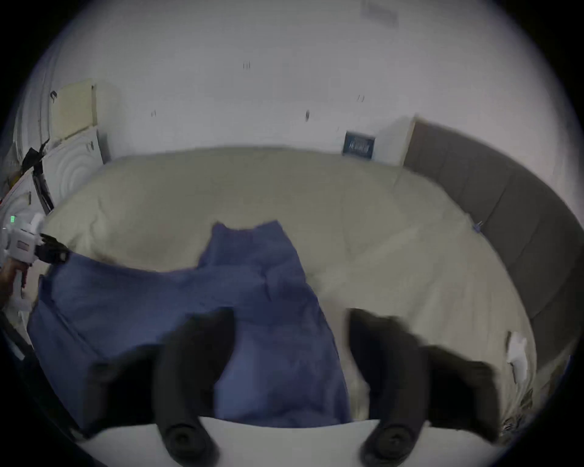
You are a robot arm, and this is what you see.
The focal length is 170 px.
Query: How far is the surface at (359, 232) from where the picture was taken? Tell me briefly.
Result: Estimated at 299 mm.
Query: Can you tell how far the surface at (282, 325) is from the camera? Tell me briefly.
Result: Around 175 mm.
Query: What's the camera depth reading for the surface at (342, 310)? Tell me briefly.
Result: Its depth is about 190 mm.
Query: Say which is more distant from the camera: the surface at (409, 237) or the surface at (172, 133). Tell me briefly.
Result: The surface at (172, 133) is deeper.
